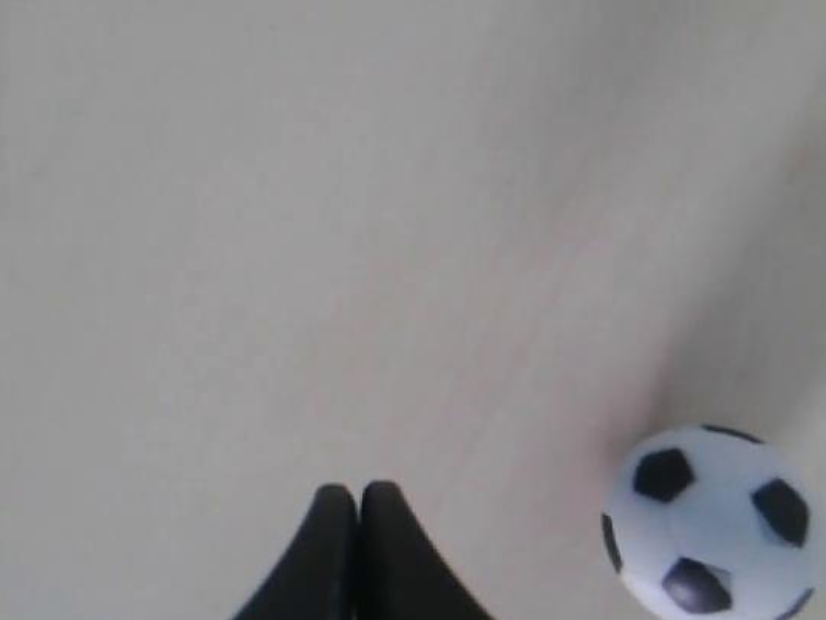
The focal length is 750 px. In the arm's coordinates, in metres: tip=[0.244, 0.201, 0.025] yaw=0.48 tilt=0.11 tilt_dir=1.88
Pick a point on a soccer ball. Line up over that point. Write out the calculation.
Soccer ball: pixel (713, 533)
Going straight down, the gripper lands at: (357, 468)
Offset right in the image ≈ 0.054 m
Offset up in the image ≈ 0.004 m
Image right, in the arm's axes = (cos(yaw), sin(yaw)) = (cos(0.48), sin(0.48)) = (0.887, 0.462)
Image up, in the arm's axes = (-sin(yaw), cos(yaw)) = (-0.462, 0.887)
Move = offset right * image right + offset up * image up = 0.054 * (0.887, 0.462) + 0.004 * (-0.462, 0.887) = (0.046, 0.028) m
New position = tip + move = (0.244, 0.201) + (0.046, 0.028) = (0.290, 0.229) m
Distance to move = sqrt(0.046^2 + 0.028^2) = 0.054 m
Already lined up (within 0.02 m)? 0.054 >= 0.02, so no
